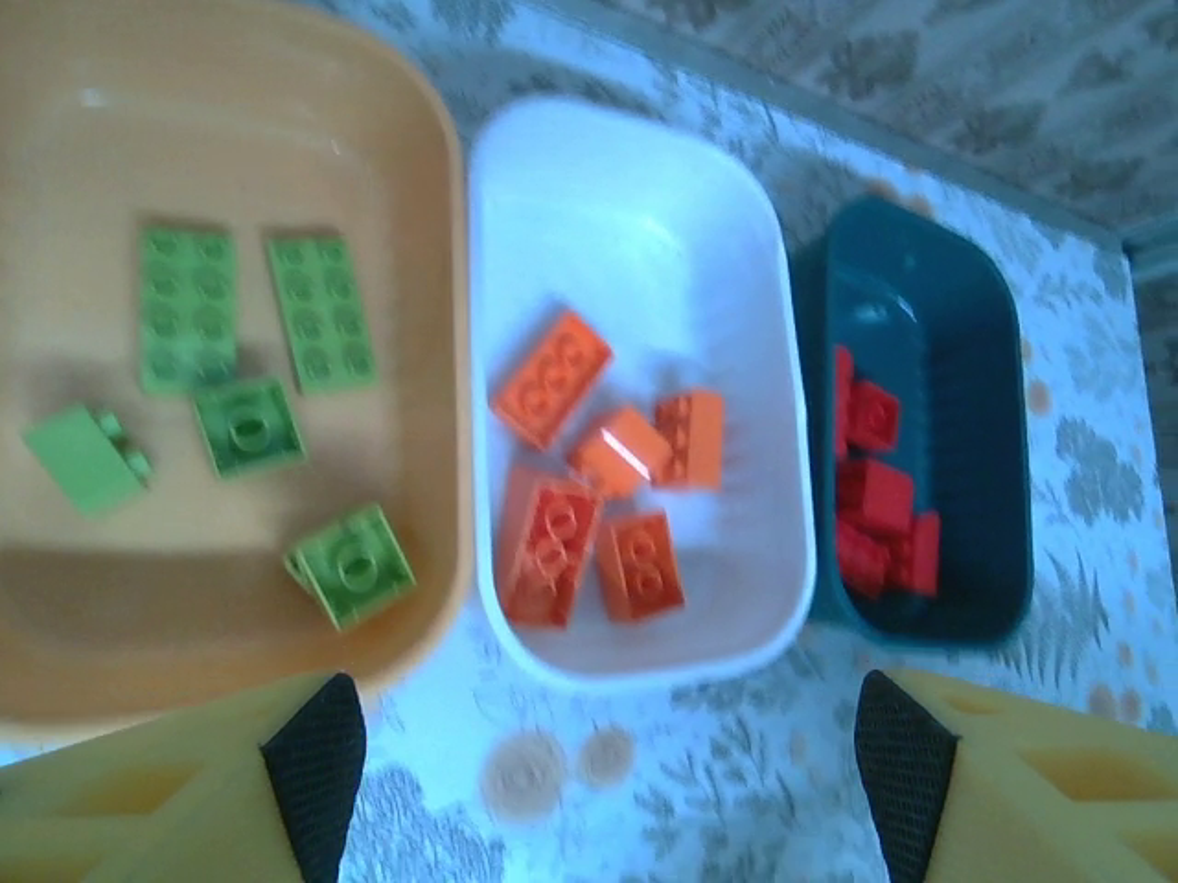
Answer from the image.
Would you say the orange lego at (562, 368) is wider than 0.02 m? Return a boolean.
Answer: true
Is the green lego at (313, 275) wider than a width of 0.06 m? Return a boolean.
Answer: false
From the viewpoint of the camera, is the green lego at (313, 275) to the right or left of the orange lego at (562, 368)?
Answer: left
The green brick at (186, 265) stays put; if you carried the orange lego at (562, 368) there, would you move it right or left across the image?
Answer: left
